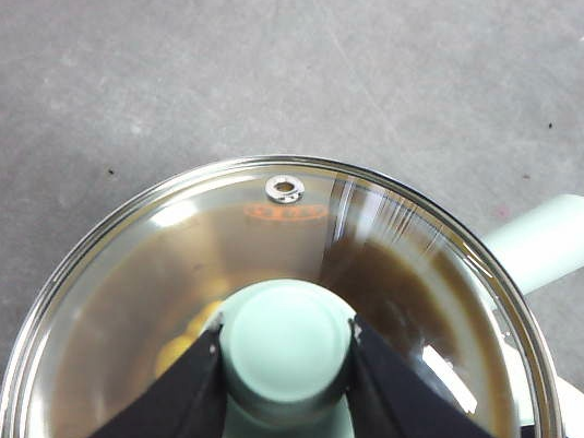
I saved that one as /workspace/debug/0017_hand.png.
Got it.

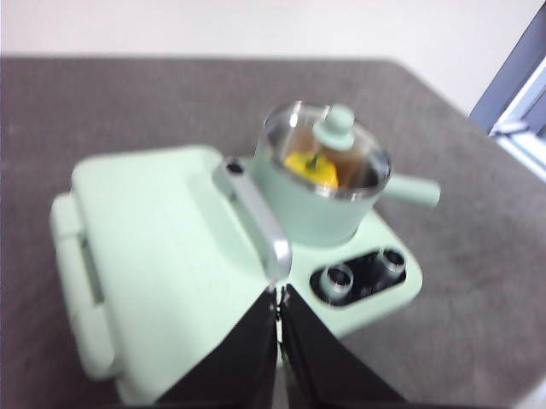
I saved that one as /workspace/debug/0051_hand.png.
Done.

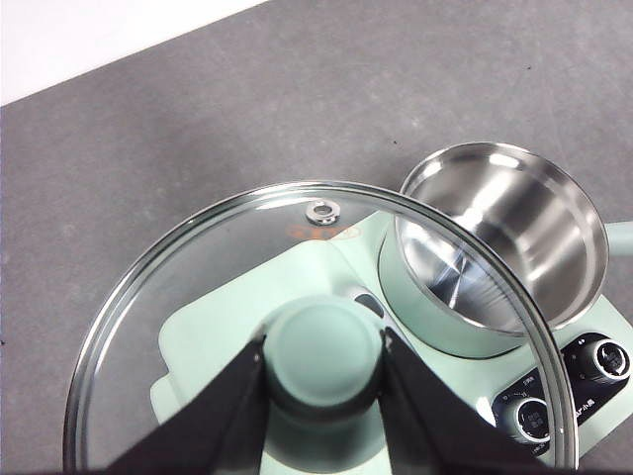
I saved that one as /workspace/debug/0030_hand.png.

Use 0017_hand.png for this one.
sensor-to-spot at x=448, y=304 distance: 6 inches.
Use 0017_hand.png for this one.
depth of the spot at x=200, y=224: 7 inches.
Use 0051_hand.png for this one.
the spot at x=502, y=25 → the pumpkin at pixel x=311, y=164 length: 50 inches.
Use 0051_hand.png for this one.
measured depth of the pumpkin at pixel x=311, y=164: 17 inches.
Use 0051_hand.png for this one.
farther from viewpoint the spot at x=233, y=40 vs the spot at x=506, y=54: The spot at x=506, y=54.
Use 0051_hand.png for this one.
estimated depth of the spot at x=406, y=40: 44 inches.
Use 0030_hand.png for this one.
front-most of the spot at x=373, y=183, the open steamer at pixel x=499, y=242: The open steamer at pixel x=499, y=242.
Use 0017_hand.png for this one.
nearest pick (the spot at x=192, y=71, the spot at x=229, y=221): The spot at x=229, y=221.
